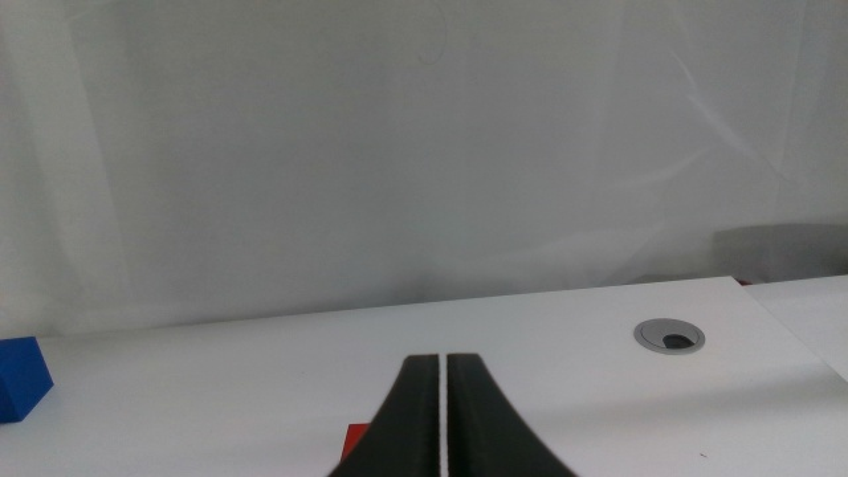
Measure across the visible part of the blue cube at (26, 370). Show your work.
Real span ≈ 6.5 cm
Edges: (26, 338), (26, 416)
Apparent span = 416 - 338 = 78 px
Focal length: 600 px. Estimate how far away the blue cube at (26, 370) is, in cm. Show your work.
Distance = focal length · real span / apparent span = 600 · 6.5 / 78 = 50.0 cm
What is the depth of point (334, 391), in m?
0.48
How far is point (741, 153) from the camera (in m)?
0.61
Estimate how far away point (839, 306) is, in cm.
54.4
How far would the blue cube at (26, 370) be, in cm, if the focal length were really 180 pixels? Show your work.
Distance = focal length · real span / apparent span = 180 · 6.5 / 78 = 15.0 cm
